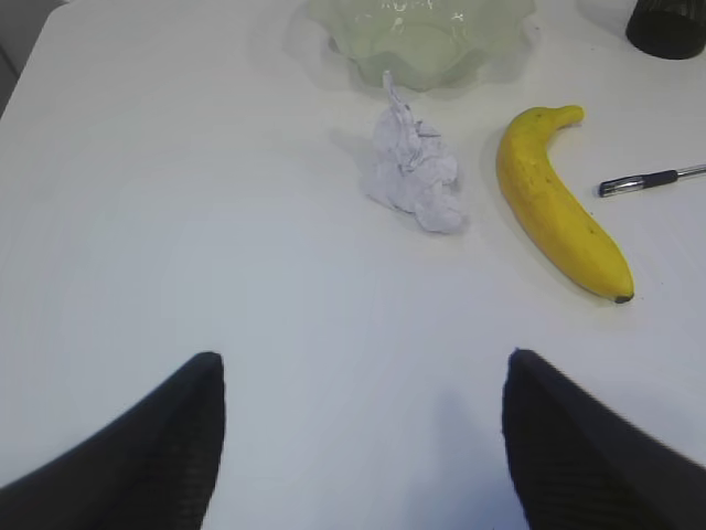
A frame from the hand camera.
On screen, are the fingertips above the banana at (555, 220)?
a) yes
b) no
b) no
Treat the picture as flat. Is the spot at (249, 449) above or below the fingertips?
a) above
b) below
b) below
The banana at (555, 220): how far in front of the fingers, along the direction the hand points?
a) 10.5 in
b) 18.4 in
a) 10.5 in
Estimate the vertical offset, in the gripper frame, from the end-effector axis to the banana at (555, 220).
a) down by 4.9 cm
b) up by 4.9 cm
a) down by 4.9 cm
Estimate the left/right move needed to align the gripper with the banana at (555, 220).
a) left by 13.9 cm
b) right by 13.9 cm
b) right by 13.9 cm
